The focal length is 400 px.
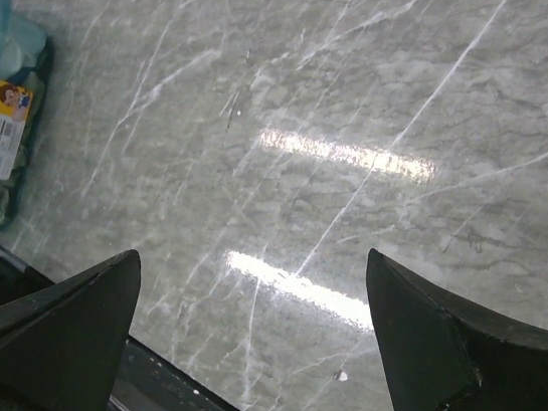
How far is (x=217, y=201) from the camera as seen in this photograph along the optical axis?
0.377 m

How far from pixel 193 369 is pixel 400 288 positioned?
0.315 m

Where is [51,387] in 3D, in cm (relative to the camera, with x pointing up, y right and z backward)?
(-4.1, -5.1, -8.7)

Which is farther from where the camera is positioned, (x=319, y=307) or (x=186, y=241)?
(x=186, y=241)

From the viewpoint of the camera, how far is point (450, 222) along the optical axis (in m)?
0.273

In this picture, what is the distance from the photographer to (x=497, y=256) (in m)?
0.257

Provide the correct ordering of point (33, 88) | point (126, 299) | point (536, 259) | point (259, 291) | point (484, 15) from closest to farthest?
point (126, 299), point (536, 259), point (484, 15), point (259, 291), point (33, 88)

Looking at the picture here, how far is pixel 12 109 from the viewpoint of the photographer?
0.505 m

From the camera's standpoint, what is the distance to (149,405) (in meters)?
0.393

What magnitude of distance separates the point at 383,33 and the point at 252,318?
25.7cm

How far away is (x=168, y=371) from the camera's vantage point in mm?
388

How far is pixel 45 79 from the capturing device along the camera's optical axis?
0.546 meters

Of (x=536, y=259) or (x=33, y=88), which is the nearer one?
(x=536, y=259)

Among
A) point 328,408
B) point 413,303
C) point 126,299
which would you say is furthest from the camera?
point 328,408

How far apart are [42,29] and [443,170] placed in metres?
0.536

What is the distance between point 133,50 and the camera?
461 millimetres

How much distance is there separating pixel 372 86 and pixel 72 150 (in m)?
0.390

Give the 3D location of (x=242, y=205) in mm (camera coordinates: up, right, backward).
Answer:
(0, -29, -361)

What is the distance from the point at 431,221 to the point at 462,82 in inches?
3.90

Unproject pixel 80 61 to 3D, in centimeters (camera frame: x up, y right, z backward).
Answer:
(19.0, -25.5, -51.4)

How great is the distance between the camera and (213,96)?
39.1cm

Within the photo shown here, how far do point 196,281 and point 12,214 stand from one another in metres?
0.360

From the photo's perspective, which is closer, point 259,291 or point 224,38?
point 259,291
